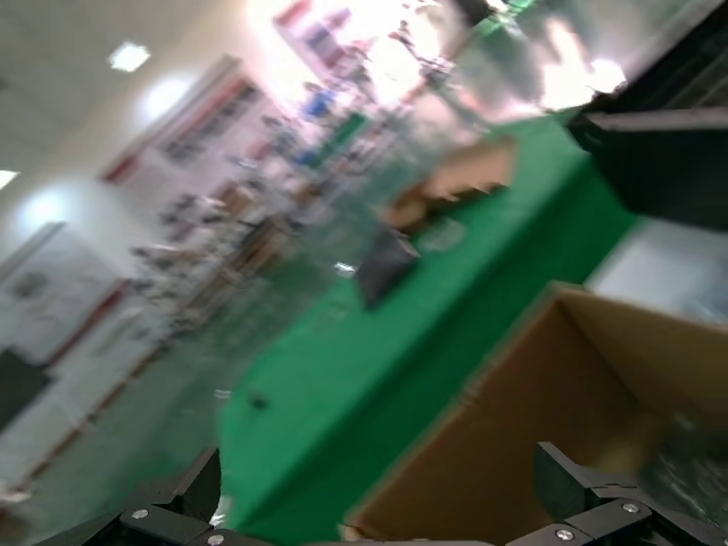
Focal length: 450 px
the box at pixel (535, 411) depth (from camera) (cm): 35.6
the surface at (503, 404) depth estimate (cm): 34.5
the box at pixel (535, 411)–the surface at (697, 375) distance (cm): 11.5
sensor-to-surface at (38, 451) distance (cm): 603.7
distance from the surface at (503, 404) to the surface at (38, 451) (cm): 764.6
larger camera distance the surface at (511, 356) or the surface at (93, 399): surface at (93, 399)
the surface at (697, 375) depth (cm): 28.2
